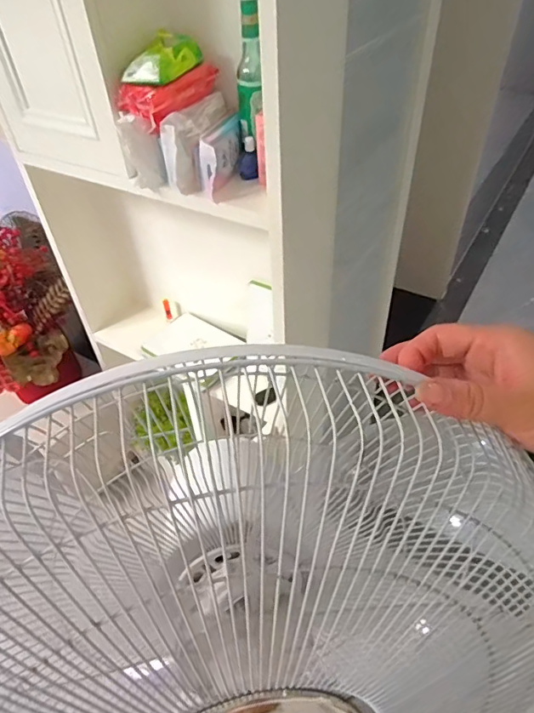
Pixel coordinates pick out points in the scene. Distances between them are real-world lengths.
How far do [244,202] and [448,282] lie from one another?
1686mm

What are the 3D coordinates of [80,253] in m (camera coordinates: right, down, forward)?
(-0.417, -0.229, 1.057)

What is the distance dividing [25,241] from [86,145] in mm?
591

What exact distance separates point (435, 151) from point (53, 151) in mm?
1561

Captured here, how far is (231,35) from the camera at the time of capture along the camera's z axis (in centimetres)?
69.8

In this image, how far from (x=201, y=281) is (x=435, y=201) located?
130.3 centimetres

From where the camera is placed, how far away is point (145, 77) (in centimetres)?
63.2

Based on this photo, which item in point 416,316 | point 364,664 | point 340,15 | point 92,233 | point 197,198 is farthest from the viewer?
point 416,316

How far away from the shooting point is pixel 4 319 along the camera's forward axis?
1.121 metres

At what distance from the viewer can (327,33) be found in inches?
24.00

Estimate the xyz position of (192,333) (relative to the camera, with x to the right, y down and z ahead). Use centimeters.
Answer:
(-17.3, -5.4, 109.7)

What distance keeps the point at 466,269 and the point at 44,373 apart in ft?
5.880

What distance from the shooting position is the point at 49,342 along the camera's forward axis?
3.777 feet

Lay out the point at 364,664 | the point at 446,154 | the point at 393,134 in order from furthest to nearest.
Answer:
the point at 446,154
the point at 393,134
the point at 364,664

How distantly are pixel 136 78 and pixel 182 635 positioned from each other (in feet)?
2.159

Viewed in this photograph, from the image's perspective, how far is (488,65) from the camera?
1686 millimetres

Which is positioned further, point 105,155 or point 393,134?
point 393,134

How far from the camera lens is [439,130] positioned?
184.4cm

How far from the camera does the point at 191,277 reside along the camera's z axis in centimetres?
111.4

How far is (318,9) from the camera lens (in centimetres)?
58.9

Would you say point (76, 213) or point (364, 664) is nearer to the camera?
point (364, 664)

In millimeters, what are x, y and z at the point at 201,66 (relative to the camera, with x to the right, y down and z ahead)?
(-95, -417, 680)

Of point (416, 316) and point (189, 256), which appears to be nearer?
point (189, 256)
